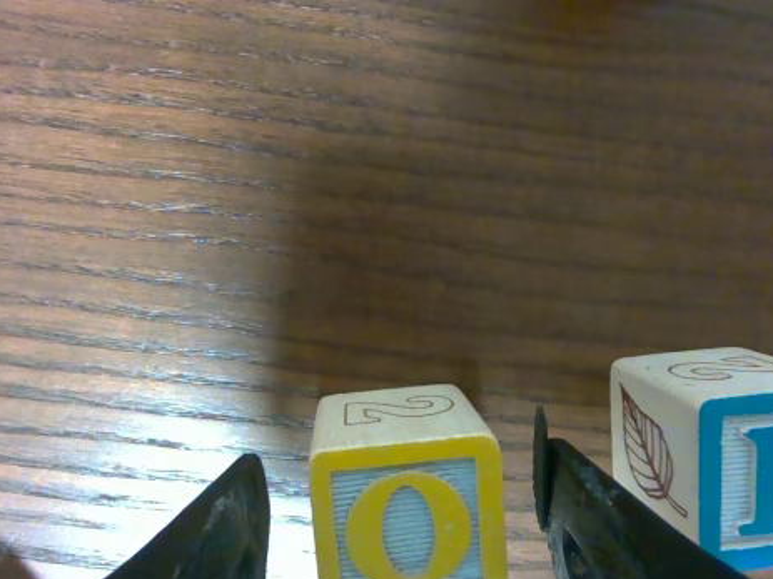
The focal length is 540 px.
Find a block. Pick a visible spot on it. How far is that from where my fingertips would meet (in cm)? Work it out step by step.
Where the fingertips would meet: at (389, 497), depth ≈ 9.5 cm
Block: at (404, 448), depth ≈ 8.2 cm
Forward = object depth - fingertip depth = 8.2 - 9.5 = -1.3 cm
Right of the fingertips ≈ 0.2 cm
Down from the fingertips ≈ -1.2 cm
Straight-line distance = √(forward² + right² + down²) = √((-1.3)² + 0.2² + (-1.2)²) = 1.8 cm
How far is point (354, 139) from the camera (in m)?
0.106
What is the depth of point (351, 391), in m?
0.111
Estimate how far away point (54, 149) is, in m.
0.102
